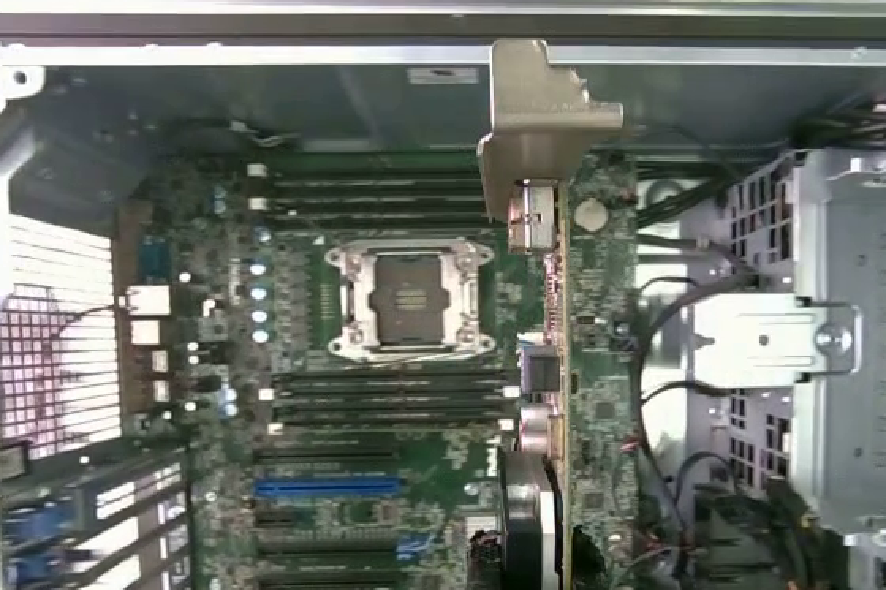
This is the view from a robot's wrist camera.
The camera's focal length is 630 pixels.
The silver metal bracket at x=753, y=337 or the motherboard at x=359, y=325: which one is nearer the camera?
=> silver metal bracket
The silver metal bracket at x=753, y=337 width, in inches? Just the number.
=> 1.9
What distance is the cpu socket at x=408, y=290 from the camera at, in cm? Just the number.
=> 38.7
